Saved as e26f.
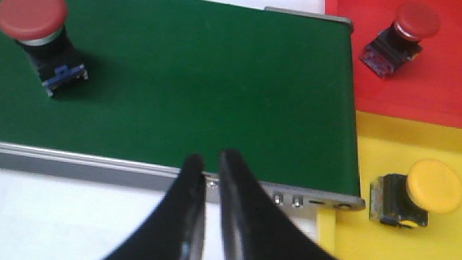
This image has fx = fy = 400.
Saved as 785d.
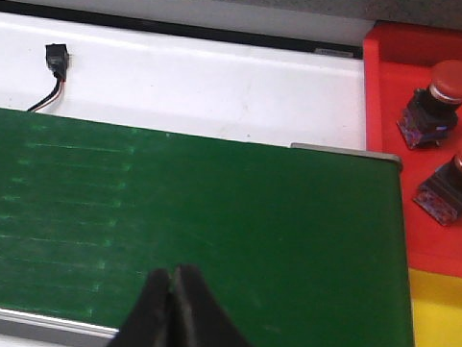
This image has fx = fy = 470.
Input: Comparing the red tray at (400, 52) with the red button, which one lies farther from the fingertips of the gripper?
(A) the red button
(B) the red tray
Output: (B)
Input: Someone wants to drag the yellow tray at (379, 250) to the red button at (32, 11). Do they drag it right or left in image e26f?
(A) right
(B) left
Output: (B)
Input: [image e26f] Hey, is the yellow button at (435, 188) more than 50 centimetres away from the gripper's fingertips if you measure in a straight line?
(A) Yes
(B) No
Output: (B)
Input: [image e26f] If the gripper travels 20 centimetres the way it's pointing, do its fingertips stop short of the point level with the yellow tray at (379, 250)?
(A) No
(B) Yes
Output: (A)
